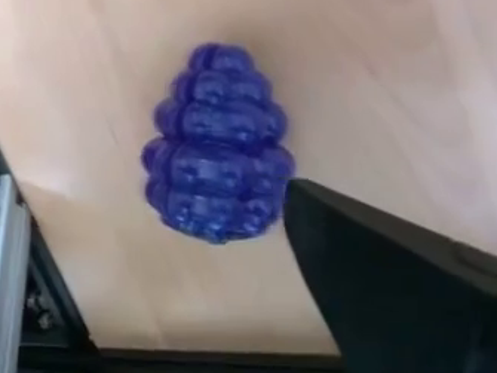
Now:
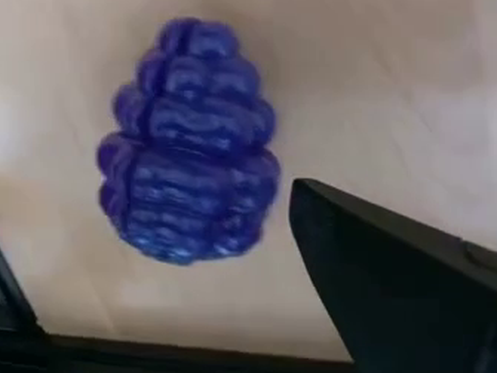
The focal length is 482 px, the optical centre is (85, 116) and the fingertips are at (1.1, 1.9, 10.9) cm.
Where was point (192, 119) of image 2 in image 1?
[216, 119]
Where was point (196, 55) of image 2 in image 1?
[218, 70]
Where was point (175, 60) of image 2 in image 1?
[202, 73]
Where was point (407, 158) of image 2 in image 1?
[402, 151]
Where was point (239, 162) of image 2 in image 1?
[258, 153]
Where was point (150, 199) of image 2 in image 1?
[185, 183]
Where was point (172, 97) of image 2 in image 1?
[200, 102]
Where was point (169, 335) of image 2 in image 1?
[211, 340]
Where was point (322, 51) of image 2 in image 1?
[321, 64]
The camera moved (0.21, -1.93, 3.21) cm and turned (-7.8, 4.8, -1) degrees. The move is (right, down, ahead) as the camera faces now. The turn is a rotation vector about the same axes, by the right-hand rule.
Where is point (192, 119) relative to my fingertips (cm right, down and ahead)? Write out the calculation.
Match in image 1: (216, 119)
Lens distortion: small
Without the rotation = (216, 119) rotated by (7.8, -4.8, 1) degrees = (175, 55)
Parallax in y = 55 − 119 = -64 px
Pixels from centre = 55 − 116 = -61 px
Depth = (focal length × move down − pixels from centre × move ahead) / parallax = (482 × (-1.93) − (-61) × 3.21) / (-64) = (-930.26 − (-195.81)) / (-64) = -734.45 / (-64) = 11.5 cm
Right of the camera = (x − centre x) × depth / focal length = (192 − 85) × 11.5 / 482 = 2.6 cm
Down from the camera = (y − centre y) × depth / focal length = (119 − 116) × 11.5 / 482 = 0.1 cm
From the fingertips = (right, down, depth) − fingertips = (2.6, 0.1, 11.5) − (1.1, 1.9, 10.9) = (1.5, -1.8, 0.6) cm
Between the fingers? maybe
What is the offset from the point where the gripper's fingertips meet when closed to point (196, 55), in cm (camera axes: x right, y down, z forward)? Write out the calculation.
Match in image 1: (218, 70)
Lens distortion: small
Without the rotation = (218, 70) rotated by (7.8, -4.8, 1) degrees = (179, 6)
Parallax in y = 6 − 55 = -49 px
Pixels from centre = 6 − 116 = -110 px
Depth = (focal length × move down − pixels from centre × move ahead) / parallax = (482 × (-1.93) − (-110) × 3.21) / (-49) = (-930.26 − (-353.1)) / (-49) = -577.16 / (-49) = 11.8 cm
Right of the camera = (x − centre x) × depth / focal length = (196 − 85) × 11.8 / 482 = 2.7 cm
Down from the camera = (y − centre y) × depth / focal length = (55 − 116) × 11.8 / 482 = -1.5 cm
From the fingertips = (right, down, depth) − fingertips = (2.7, -1.5, 11.8) − (1.1, 1.9, 10.9) = (1.6, -3.4, 0.9) cm
Between the fingers? no
